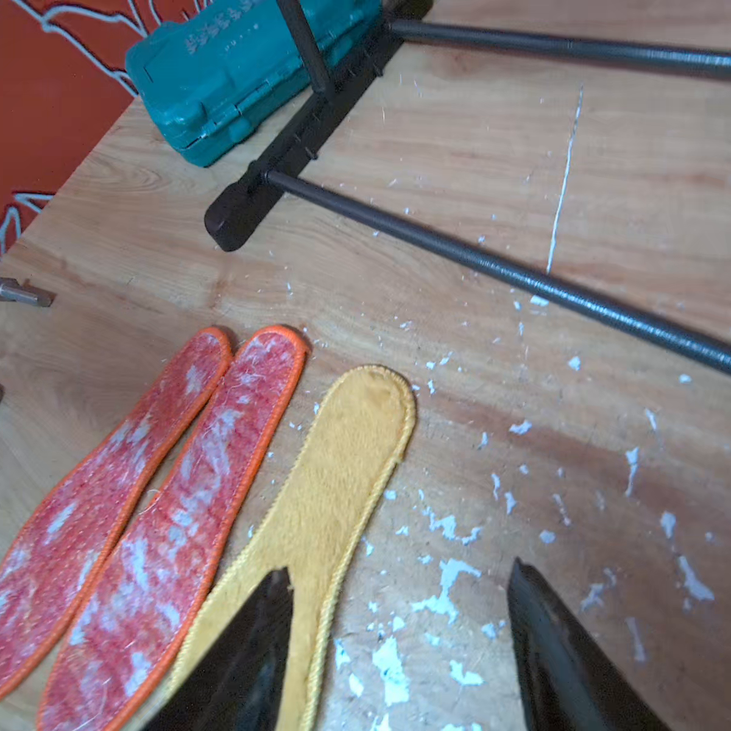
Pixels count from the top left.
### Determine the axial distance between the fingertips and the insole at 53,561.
That'd be 4.3 inches.

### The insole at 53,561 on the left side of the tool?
Yes

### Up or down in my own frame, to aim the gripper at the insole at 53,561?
Shift down.

